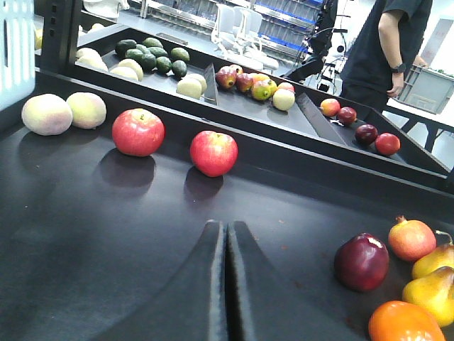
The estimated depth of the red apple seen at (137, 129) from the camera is 66 centimeters.
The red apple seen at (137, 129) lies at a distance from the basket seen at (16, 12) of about 28 centimeters.
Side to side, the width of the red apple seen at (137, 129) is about 10 centimeters.
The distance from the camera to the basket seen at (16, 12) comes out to 42 centimeters.
